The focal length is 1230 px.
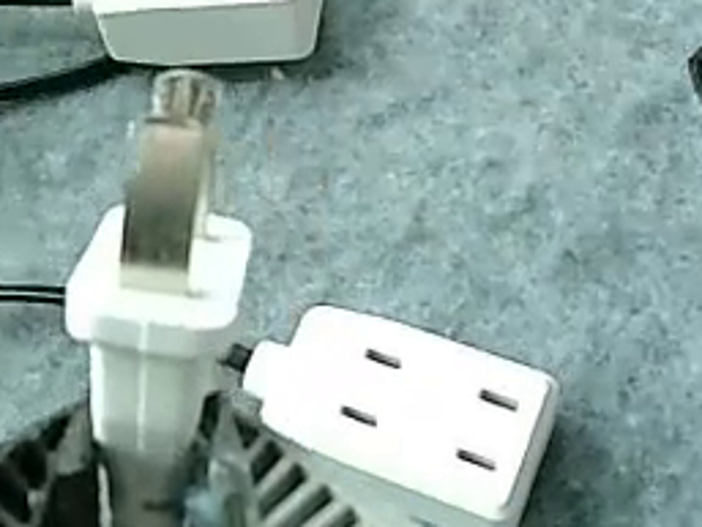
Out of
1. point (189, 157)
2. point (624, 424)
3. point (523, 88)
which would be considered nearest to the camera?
point (189, 157)

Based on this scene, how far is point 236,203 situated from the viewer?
10.71 inches

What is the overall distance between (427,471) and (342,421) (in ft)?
0.057

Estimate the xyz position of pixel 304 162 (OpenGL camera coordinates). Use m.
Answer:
(-0.010, 0.022, -0.274)

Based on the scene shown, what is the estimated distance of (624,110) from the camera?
0.270 meters

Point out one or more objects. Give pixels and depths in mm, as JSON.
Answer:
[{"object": "socket", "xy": [416, 416], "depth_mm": 223}]

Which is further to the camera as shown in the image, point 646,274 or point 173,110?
point 646,274

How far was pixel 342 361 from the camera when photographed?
230 mm

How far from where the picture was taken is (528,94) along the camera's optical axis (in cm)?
27.5

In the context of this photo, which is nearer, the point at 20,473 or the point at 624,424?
the point at 20,473

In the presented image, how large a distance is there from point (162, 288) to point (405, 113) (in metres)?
0.178

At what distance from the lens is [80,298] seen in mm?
103

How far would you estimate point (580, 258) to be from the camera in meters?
0.257

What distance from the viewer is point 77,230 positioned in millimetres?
275

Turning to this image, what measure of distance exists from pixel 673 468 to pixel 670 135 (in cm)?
7.1

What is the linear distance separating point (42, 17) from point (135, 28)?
0.043m

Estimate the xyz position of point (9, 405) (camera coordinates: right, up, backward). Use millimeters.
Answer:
(-73, -31, -258)

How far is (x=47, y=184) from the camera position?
28.2 cm
